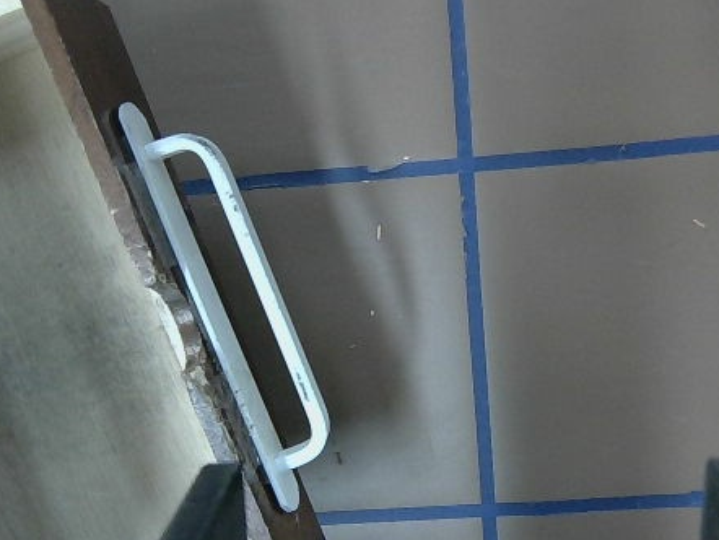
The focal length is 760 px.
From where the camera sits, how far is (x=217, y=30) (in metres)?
0.496

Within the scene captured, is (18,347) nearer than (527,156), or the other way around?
(18,347)

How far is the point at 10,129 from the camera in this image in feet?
1.376

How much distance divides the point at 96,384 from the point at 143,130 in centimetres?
15.7

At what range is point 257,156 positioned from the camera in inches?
19.82

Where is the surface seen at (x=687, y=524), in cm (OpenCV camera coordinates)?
(22.3, 17.3, 49.8)

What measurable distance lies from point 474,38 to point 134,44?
21.7 centimetres

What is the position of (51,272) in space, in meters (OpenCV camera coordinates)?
(-0.169, 0.002, 0.432)

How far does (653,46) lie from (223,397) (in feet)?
1.085

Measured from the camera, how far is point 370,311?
1.665 ft

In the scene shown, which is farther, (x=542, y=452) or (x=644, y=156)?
(x=542, y=452)

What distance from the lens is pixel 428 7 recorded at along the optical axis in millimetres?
476

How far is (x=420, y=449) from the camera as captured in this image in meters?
0.516

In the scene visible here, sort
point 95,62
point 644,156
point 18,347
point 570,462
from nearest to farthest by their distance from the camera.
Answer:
1. point 95,62
2. point 18,347
3. point 644,156
4. point 570,462

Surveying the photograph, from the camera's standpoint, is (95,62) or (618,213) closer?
(95,62)

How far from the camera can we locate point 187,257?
1.161 feet

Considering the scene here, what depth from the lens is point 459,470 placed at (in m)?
0.514

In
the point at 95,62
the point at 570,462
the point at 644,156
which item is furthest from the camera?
the point at 570,462

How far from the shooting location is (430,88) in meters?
0.482

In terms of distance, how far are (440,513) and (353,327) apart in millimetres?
143

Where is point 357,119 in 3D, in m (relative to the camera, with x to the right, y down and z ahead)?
(-0.001, -0.096, 0.491)

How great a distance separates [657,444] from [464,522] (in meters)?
0.142

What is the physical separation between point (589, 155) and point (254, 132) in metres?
0.215
